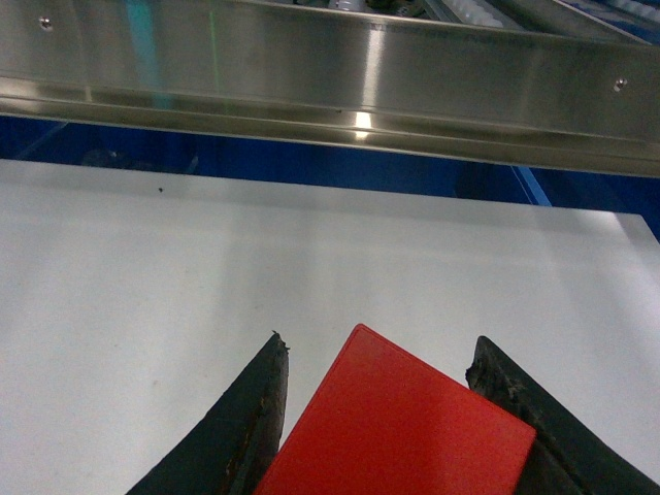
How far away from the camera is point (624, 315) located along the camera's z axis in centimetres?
36.2

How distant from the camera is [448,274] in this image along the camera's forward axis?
1.210ft

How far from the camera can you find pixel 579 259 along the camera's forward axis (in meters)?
0.400

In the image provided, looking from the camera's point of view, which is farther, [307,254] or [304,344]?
[307,254]

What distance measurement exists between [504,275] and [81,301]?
0.354 m

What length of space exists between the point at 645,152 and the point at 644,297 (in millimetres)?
131

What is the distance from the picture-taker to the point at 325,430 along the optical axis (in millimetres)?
69

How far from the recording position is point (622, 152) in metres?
0.350

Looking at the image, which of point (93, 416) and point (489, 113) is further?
point (489, 113)

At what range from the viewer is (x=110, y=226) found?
1.208ft

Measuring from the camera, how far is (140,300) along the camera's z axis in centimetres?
32.3

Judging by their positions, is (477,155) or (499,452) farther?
(477,155)

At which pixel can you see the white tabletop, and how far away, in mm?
(206, 268), 347 mm

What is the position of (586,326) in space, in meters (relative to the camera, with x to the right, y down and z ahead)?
(0.211, 0.059, 0.350)

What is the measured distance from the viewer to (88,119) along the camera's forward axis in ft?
1.074

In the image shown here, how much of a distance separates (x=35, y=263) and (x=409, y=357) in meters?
0.369

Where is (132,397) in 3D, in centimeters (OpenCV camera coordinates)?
(-13.7, 9.4, 27.5)

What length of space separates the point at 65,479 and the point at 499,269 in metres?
0.358
